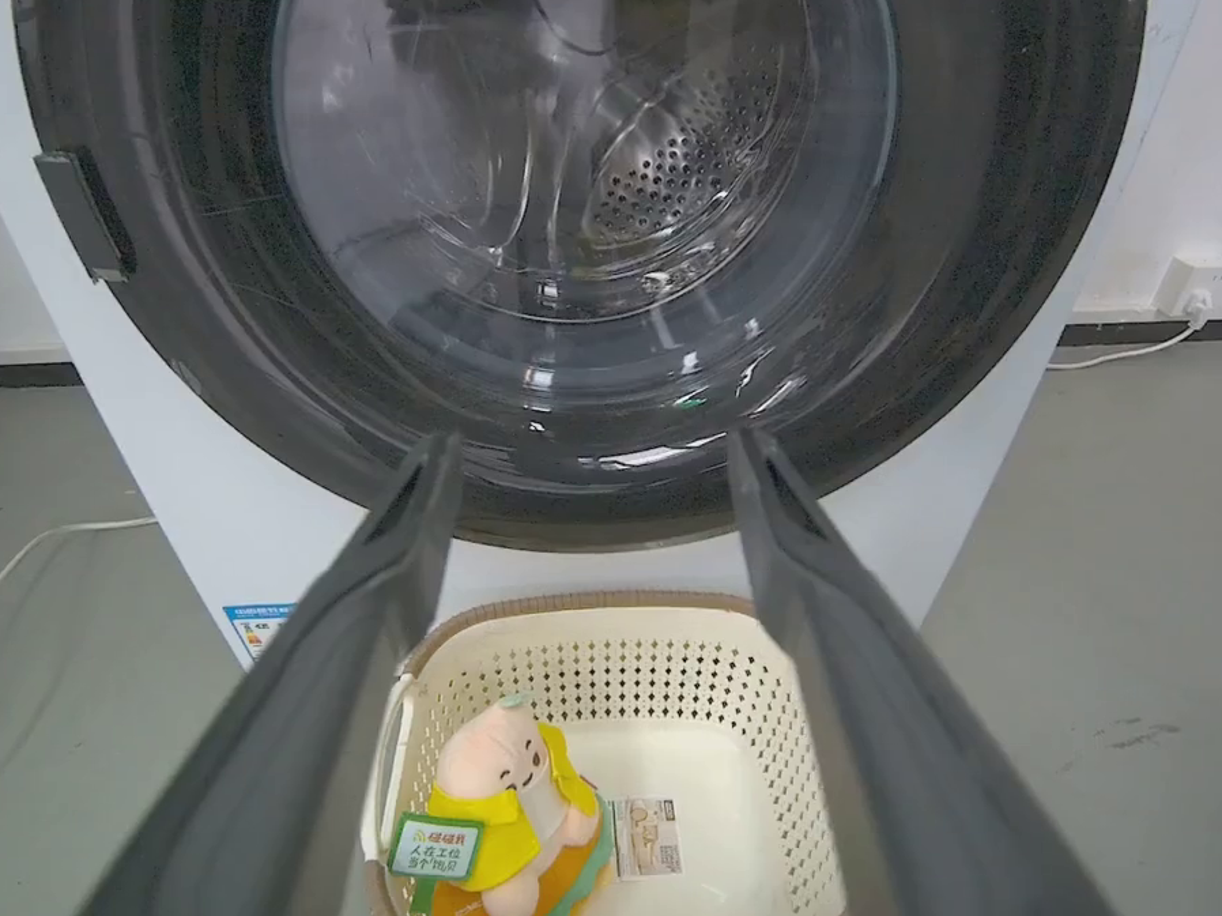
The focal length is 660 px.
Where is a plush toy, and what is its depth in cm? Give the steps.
Position in the image: (510, 784)
Endpoints: (462, 727), (545, 872)
Size in the image = sqrt((545 - 462)^2 + (872 - 727)^2) = 167 px
Physical size: about 10.5 cm
Depth = focal length * physical size / size in the image = 660 * 10.5 / 167 = 41.5 cm
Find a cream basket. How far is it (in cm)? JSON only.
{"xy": [649, 668], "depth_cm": 54.6}
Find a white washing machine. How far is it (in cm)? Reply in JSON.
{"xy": [589, 199], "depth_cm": 39.2}
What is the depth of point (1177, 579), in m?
0.70
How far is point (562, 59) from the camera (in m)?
0.34
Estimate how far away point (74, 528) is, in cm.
78.1
